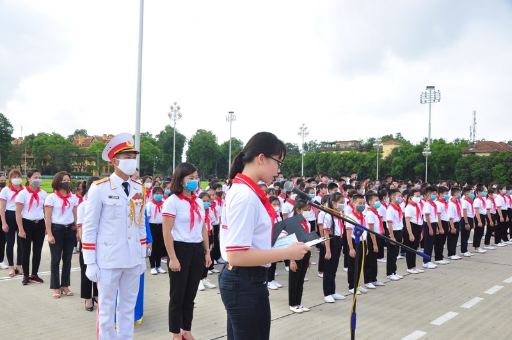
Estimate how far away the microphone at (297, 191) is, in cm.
277.9
